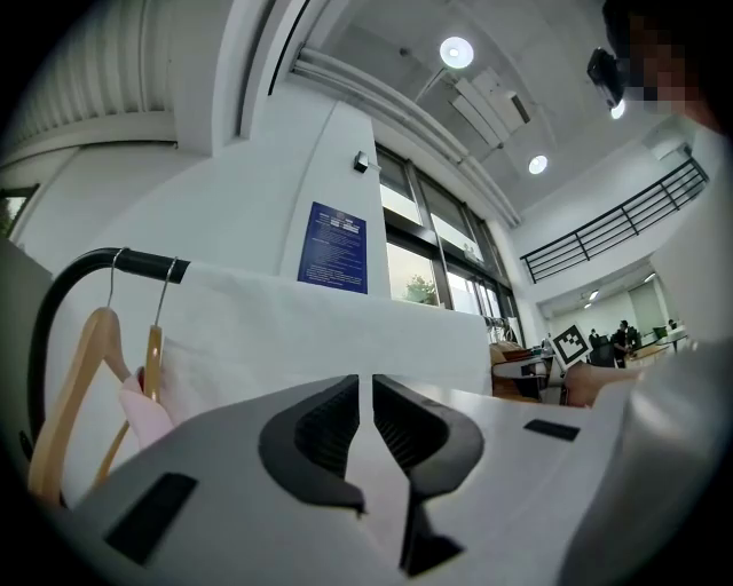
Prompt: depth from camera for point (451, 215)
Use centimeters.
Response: Roughly 287.8 cm.

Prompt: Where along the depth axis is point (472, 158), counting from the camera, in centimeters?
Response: 257.7 cm from the camera.

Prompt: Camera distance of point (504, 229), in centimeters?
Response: Roughly 388.5 cm.

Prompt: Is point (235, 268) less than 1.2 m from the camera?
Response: Yes.

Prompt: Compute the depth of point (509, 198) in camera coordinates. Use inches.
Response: Approximately 150.0 in.

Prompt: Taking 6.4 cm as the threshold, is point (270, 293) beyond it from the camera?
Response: Yes.

